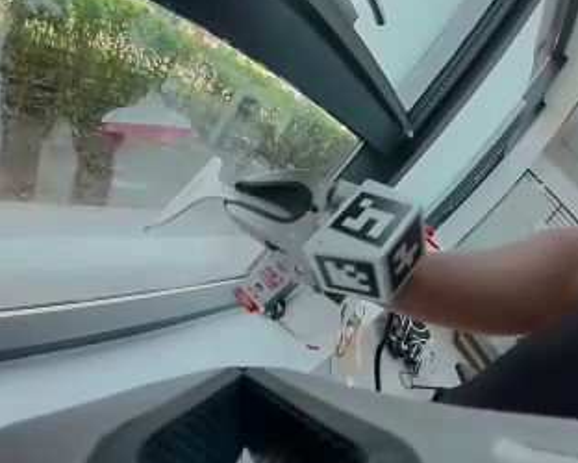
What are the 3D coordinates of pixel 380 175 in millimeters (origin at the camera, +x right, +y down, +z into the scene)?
(238, -143, 711)

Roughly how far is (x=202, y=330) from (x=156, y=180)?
42.3 centimetres

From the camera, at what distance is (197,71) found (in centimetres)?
35.2

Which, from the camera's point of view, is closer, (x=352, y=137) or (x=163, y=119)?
(x=163, y=119)

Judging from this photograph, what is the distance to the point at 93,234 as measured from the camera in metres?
0.435

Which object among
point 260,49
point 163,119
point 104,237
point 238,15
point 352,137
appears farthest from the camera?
point 352,137

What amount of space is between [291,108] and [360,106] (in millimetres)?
134

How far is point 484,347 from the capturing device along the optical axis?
2.851 m

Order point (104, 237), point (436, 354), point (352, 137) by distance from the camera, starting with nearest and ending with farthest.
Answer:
point (104, 237), point (352, 137), point (436, 354)

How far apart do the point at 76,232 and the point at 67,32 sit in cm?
33.3

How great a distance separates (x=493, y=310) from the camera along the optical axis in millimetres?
266

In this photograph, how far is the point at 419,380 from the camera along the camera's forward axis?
198.3 cm

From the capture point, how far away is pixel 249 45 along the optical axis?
10.39 inches

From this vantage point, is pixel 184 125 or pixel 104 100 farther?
pixel 184 125

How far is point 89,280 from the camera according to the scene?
477mm

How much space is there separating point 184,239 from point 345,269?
49.6 centimetres

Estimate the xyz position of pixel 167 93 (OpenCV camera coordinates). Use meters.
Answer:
(-0.169, -0.201, 0.350)

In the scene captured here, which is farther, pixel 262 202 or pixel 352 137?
pixel 352 137

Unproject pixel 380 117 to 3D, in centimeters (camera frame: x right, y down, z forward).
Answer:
(18.8, -22.6, 53.7)

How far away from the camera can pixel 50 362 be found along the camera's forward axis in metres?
0.375

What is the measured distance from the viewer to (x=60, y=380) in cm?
36.8

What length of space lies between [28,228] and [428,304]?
0.578m

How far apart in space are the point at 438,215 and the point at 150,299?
2345 millimetres
